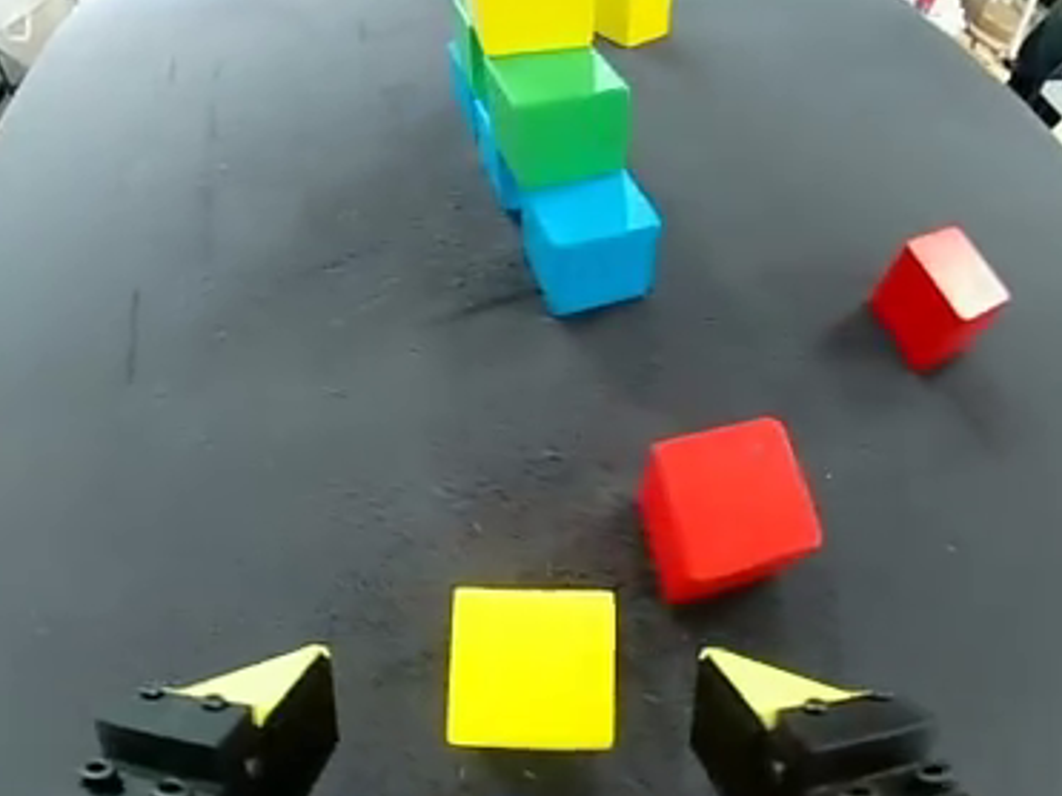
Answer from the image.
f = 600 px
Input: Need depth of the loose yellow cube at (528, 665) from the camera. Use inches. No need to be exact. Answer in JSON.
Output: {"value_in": 4}
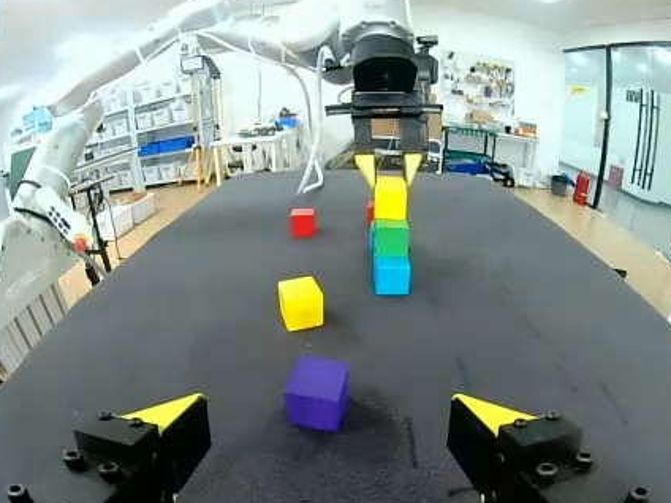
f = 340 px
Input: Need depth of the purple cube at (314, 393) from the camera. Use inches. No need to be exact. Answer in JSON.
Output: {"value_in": 7}
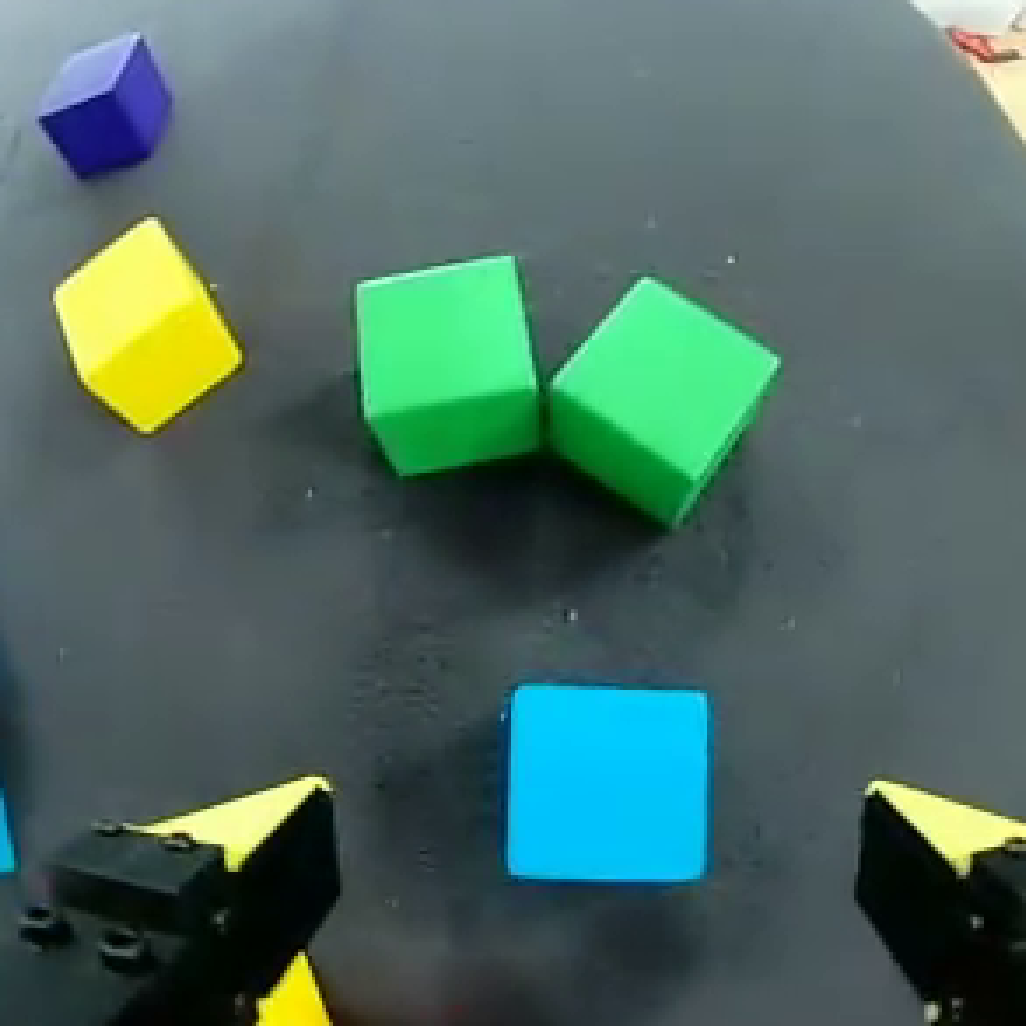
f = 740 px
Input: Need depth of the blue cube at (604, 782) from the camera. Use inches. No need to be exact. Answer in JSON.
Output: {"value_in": 4}
